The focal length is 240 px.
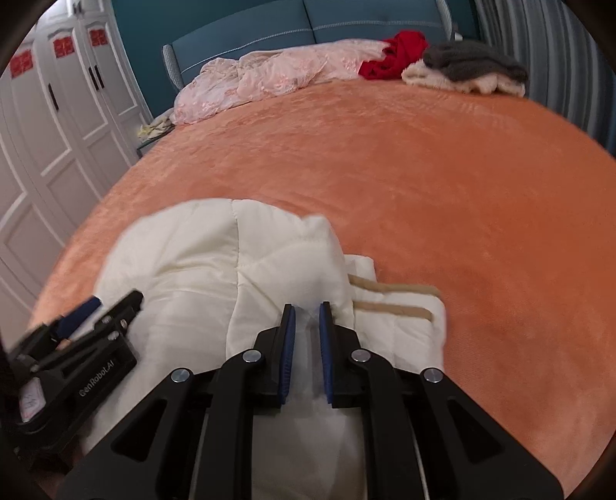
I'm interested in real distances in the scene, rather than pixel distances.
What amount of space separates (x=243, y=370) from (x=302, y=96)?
852mm

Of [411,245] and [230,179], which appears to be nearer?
[411,245]

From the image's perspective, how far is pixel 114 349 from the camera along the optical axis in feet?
0.279

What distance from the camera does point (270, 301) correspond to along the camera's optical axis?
127 mm

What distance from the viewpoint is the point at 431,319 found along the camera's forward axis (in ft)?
0.377

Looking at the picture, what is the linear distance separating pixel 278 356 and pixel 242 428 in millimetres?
34

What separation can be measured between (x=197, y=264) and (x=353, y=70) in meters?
1.087

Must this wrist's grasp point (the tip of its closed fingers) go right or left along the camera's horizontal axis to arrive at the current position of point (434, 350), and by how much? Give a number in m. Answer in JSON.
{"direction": "right", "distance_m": 0.065}

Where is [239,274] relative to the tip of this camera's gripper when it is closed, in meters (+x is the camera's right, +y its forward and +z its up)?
(-0.040, 0.004, 0.022)

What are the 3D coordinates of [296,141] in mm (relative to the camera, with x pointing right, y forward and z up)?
(-19, 385, 190)

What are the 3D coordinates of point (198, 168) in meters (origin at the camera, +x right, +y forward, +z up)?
(-0.220, 0.425, 0.165)

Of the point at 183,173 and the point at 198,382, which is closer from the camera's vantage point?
the point at 198,382

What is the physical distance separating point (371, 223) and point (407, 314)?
105mm

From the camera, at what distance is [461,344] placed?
117 mm

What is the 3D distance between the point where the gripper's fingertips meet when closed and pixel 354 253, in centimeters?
7.7

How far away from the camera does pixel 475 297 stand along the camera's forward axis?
0.134 m

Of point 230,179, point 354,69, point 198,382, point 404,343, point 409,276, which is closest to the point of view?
point 198,382

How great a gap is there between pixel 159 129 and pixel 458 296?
1790 millimetres

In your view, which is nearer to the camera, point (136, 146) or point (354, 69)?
point (354, 69)

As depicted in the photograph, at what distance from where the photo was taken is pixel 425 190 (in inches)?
8.66

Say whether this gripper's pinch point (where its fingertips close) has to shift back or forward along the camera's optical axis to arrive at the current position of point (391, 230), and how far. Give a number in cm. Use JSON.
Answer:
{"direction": "forward", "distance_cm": 6.6}

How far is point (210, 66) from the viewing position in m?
0.957

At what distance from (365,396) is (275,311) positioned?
74 millimetres

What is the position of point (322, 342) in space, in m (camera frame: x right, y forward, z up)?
(0.006, 0.091, -0.037)

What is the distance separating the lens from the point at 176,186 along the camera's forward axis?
0.392 meters

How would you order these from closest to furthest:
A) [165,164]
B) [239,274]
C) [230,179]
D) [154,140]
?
1. [239,274]
2. [230,179]
3. [165,164]
4. [154,140]

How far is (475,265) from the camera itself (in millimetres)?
150
